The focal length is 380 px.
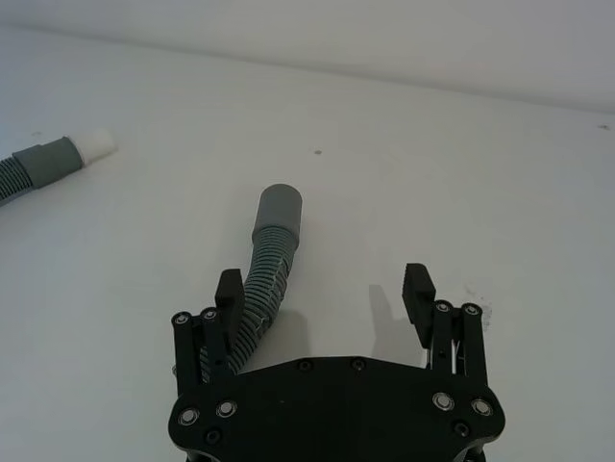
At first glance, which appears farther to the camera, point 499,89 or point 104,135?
point 499,89

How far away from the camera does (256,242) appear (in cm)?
20.3

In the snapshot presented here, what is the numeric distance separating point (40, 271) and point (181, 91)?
217mm

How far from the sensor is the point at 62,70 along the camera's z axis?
0.390 metres

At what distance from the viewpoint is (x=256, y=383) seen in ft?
0.357

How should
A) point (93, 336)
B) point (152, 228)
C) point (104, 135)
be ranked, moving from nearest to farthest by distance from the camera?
point (93, 336), point (152, 228), point (104, 135)

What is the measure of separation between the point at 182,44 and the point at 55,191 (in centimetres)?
27.8

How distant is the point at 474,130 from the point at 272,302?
0.241 m

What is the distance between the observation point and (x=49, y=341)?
0.186 meters

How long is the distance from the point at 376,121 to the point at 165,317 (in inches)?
9.11

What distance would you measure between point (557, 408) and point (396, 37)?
0.347 meters

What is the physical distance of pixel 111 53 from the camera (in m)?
0.420

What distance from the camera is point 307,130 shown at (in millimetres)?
315

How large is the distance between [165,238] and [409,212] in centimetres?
15.7

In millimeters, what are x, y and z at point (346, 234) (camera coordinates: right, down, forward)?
(23, 2, 237)

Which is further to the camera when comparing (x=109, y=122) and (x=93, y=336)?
(x=109, y=122)

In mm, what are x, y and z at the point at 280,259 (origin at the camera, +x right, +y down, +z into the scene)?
(-15, 14, 192)

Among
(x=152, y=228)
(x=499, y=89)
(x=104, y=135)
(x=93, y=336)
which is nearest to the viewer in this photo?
(x=93, y=336)

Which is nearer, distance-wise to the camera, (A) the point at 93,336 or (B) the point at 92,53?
(A) the point at 93,336

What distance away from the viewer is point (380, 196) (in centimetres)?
26.1

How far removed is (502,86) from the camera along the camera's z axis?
379 millimetres

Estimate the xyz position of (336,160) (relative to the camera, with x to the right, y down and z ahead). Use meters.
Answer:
(0.021, -0.054, 0.288)

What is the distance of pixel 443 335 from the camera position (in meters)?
0.143
